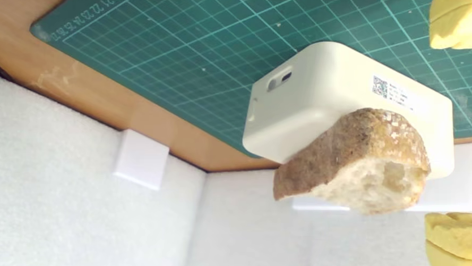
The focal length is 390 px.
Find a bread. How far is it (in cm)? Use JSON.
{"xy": [363, 184], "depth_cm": 29.8}
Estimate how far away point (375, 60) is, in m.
0.294
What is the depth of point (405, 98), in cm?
29.8
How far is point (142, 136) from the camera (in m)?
0.565
